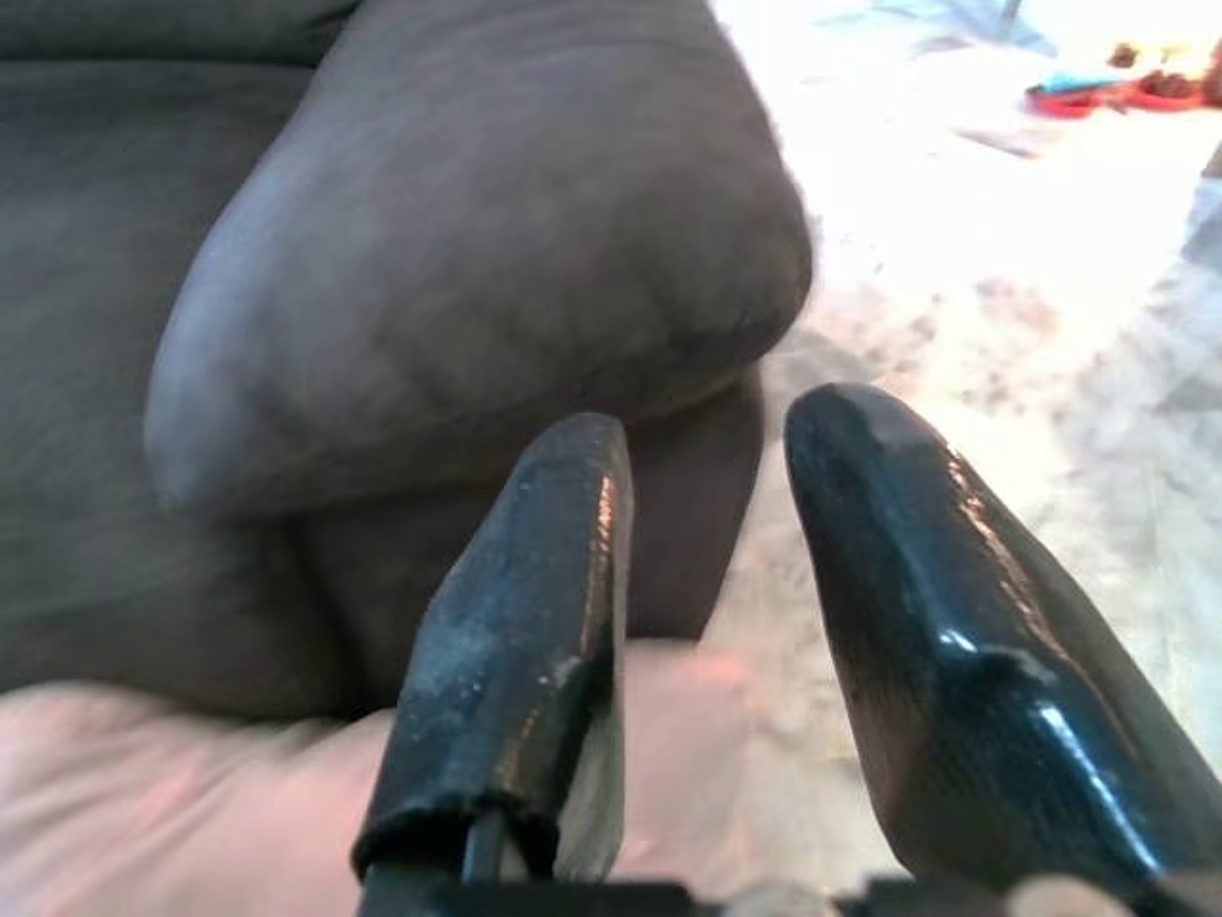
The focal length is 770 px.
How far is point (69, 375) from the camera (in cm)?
36.6
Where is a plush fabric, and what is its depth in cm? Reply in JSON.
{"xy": [520, 218], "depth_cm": 24.5}
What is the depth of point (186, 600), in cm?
35.5
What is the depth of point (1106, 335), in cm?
108.8
